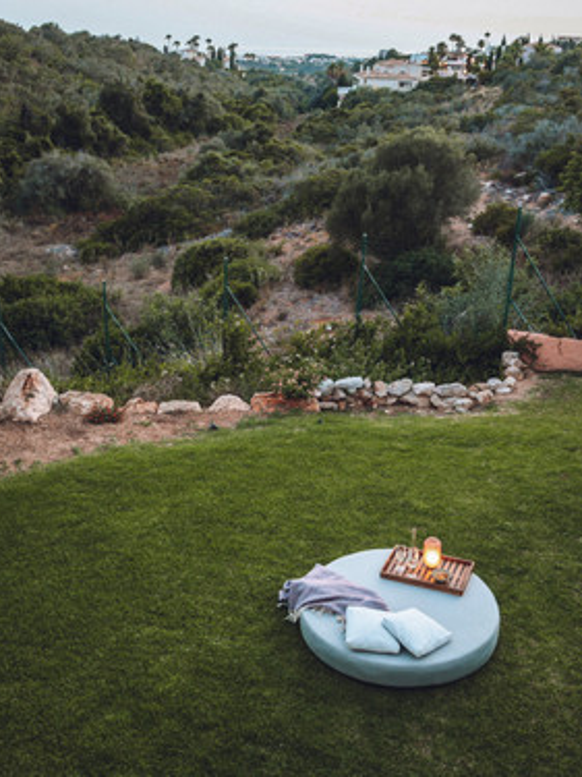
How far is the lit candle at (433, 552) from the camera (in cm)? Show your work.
Endpoints: (432, 536), (432, 569)
Physical size ≈ 23.9 cm
Size in pixels = 569 - 536 = 33 px
Focal length ≈ 640 px
Depth = focal length * physical size / size in pixels = 640 * 23.9 / 33 = 463.5 cm
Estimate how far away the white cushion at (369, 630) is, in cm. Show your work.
Endpoints: (344, 641), (398, 642)
Physical size ≈ 34.0 cm
Size in pixels = sqrt((398 - 344)^2 + (642 - 641)^2) = 54 px
Depth = focal length * physical size / size in pixels = 640 * 34.0 / 54 = 403.0 cm
